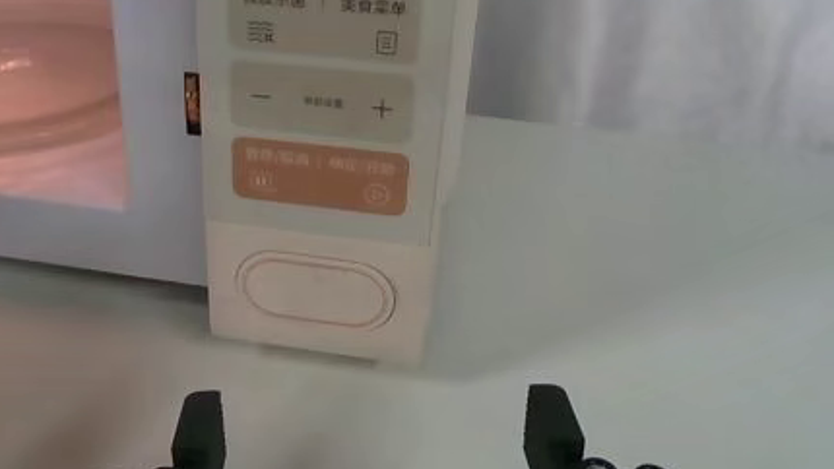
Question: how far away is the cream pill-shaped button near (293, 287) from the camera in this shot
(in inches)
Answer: 10.8 in

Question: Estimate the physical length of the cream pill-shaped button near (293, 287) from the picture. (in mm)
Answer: 57 mm

